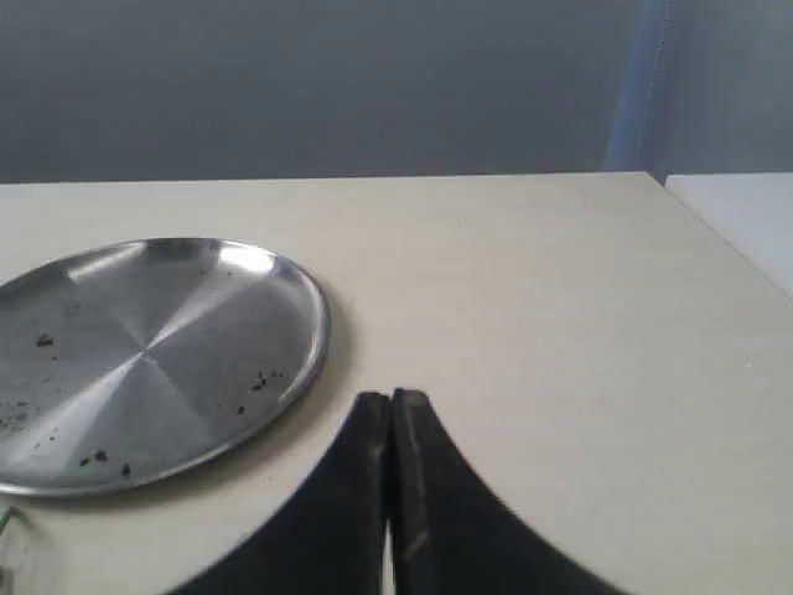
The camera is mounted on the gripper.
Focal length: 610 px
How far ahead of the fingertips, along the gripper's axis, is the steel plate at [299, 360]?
Something like 0.251 m.
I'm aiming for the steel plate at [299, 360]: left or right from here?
Left, no doubt.
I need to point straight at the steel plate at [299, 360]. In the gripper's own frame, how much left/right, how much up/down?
Shift 0.059 m to the left and 0.119 m down.
